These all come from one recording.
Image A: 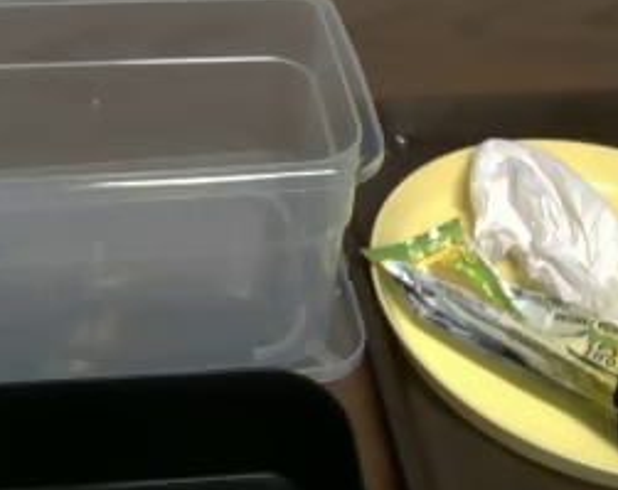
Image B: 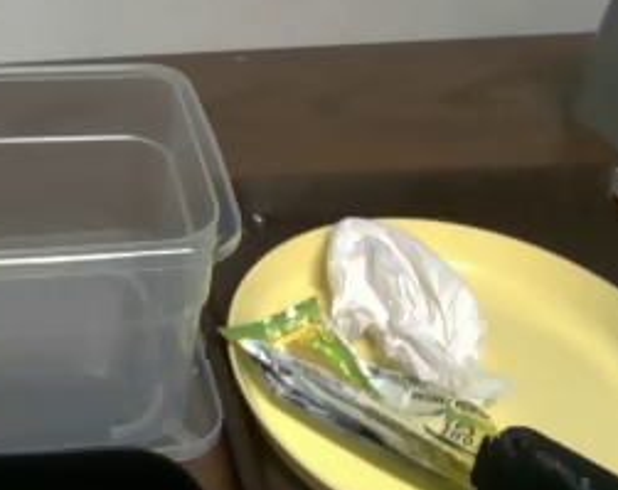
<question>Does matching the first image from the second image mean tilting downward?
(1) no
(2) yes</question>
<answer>2</answer>
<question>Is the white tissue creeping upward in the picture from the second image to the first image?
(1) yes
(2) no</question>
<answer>1</answer>
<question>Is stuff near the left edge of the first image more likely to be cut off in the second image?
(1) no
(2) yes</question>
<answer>2</answer>
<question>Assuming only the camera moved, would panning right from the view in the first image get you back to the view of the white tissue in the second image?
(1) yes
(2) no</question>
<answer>1</answer>
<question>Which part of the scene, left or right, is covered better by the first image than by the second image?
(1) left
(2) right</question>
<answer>1</answer>
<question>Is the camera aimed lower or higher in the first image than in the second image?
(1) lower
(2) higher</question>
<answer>1</answer>
